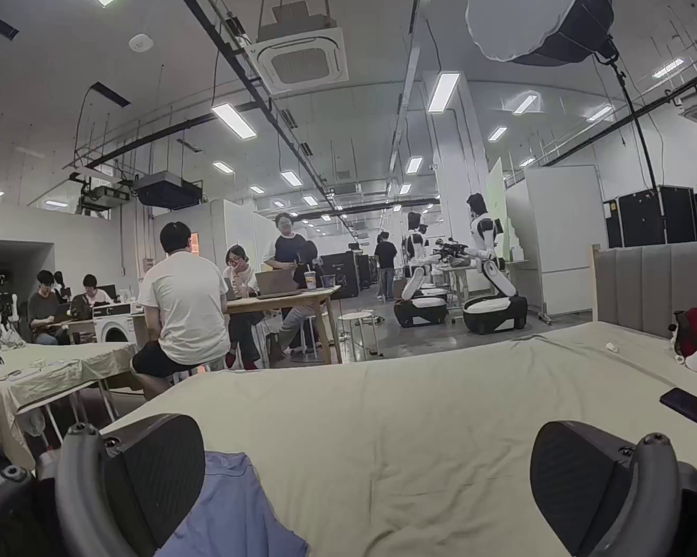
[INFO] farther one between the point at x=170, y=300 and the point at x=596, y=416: point at x=170, y=300
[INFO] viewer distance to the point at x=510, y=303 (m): 2.8
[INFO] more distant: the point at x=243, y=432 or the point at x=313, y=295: point at x=313, y=295
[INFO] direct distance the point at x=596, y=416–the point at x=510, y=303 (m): 2.6
